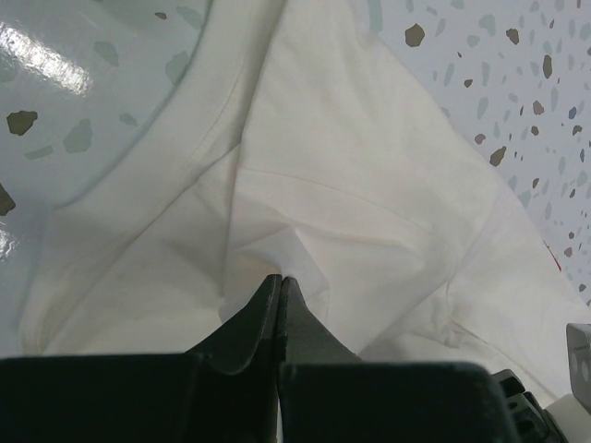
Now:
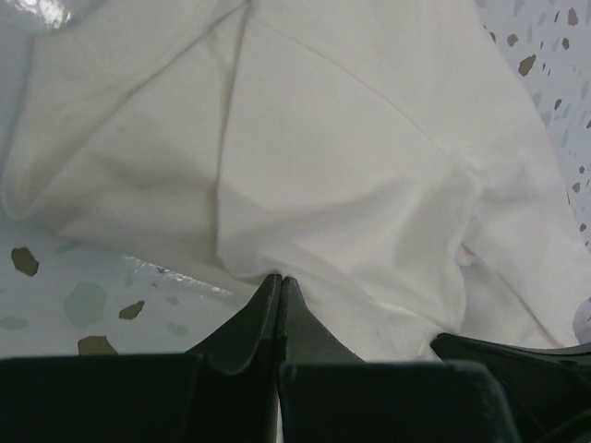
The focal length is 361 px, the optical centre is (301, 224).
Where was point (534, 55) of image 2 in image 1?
[504, 147]
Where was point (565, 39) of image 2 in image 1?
[534, 127]
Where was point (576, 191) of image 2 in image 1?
[569, 255]
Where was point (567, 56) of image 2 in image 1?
[538, 141]
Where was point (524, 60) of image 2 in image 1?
[494, 153]
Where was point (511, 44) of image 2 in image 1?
[479, 142]
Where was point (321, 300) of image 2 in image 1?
hidden
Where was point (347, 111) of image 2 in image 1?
[322, 233]
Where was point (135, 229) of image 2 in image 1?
hidden
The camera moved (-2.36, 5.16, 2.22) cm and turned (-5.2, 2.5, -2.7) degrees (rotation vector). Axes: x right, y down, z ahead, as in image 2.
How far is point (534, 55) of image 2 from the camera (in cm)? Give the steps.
In image 1: (504, 147)
Lens distortion: small
With the camera's turn undone = (504, 147) rotated by (5.2, -2.5, 2.7) degrees = (492, 124)
Shift in y = 124 - 55 = 69 px
Pixels from centre = 124 - 224 = -100 px
Depth = (focal length * move down - pixels from centre * move ahead) / shift = (361 * 5.16 - (-100) * 2.22) / 69 = (1862.76 - (-222)) / 69 = 2084.76 / 69 = 30.2 cm
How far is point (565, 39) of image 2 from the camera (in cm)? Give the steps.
In image 1: (534, 127)
Lens distortion: small
With the camera's turn undone = (534, 127) rotated by (5.2, -2.5, 2.7) degrees = (523, 105)
Shift in y = 105 - 39 = 66 px
Pixels from centre = 105 - 224 = -119 px
Depth = (focal length * move down - pixels from centre * move ahead) / shift = (361 * 5.16 - (-119) * 2.22) / 66 = (1862.76 - (-264.18)) / 66 = 2126.94 / 66 = 32.2 cm
